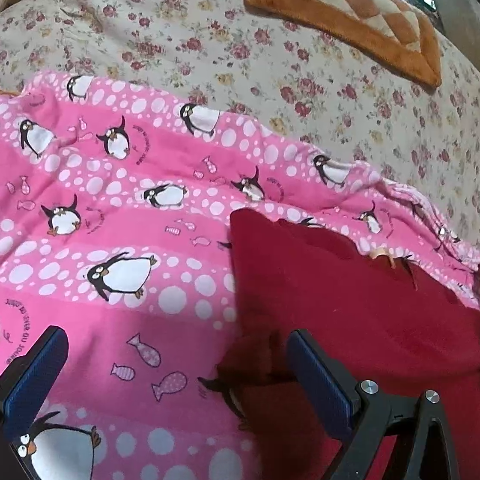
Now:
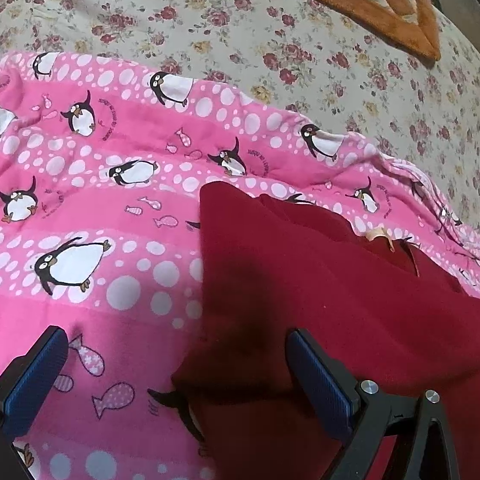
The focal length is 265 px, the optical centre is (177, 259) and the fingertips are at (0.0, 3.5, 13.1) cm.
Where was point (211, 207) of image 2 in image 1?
[242, 231]
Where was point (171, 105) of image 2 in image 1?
[199, 135]
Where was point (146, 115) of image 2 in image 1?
[176, 143]
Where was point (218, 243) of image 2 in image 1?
[248, 261]
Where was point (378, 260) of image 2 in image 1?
[381, 276]
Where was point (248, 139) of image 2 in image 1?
[267, 168]
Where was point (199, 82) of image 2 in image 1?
[225, 115]
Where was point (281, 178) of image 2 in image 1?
[295, 204]
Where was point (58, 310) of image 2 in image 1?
[116, 314]
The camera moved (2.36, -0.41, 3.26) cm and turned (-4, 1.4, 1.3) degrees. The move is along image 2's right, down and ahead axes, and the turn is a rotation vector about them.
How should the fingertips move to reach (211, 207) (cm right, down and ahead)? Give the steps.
Match in image 1: (242, 231)
Lens distortion: small
With the camera's turn undone = (242, 231) rotated by (4, -1.4, -1.3) degrees = (235, 211)
Shift in x = 235 - 211 = 24 px
Pixels from centre = 235 - 177 = 58 px
Depth = (focal length * move right - pixels from centre * move ahead) / shift = (265 * 2.36 - 58 * 3.26) / 24 = (625.4 - 189.08) / 24 = 436.32 / 24 = 18.2 cm
Right of the camera = (x - centre x) * depth / focal length = (211 - 177) * 18.2 / 265 = 2.3 cm
Down from the camera = (y - centre y) * depth / focal length = (207 - 259) * 18.2 / 265 = -3.6 cm
Offset = (right, down, depth) - fingertips = (2.3, -3.6, 18.2) - (0.0, 3.5, 13.1) = (2.3, -7.1, 5.1) cm
Is that point where the fingertips would close? no
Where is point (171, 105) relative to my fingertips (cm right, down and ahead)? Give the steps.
Match in image 1: (199, 135)
Lens distortion: too large to triangulate
Estimated depth: about 26.5 cm
Right of the camera: about -0.7 cm
Down from the camera: about -17.5 cm
Offset = (right, down, depth) - fingertips = (-0.7, -17.5, 26.5) - (0.0, 3.5, 13.1) = (-0.7, -21.0, 13.4) cm
Is that point where the fingertips would close? no
